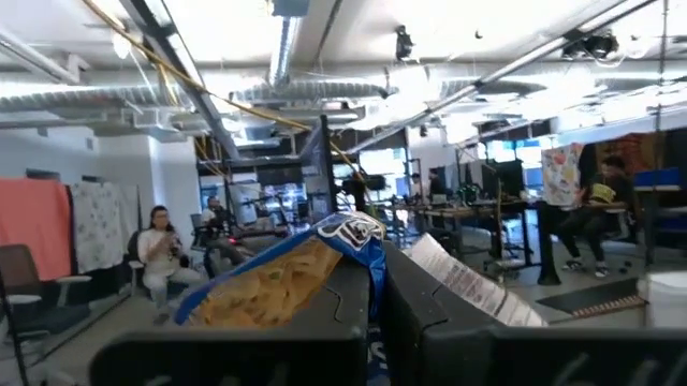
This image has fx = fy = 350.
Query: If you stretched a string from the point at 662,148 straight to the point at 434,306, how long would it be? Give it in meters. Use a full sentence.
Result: The estimated distance from the point at 434,306 to the point at 662,148 is 5.811 meters.
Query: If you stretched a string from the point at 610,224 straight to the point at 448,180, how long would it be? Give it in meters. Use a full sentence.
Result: The estimated distance from the point at 448,180 to the point at 610,224 is 2.137 meters.
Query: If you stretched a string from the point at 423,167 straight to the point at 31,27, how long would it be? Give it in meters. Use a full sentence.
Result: The estimated distance from the point at 31,27 to the point at 423,167 is 5.105 meters.
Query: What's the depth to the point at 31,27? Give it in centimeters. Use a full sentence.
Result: The z-distance from the camera to the point at 31,27 is 344.8 centimeters.
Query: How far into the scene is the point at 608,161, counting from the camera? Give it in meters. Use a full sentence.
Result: The point at 608,161 appears at a camera distance of 4.739 meters.
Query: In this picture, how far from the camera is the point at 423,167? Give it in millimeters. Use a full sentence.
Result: The depth of the point at 423,167 is 5657 millimeters.
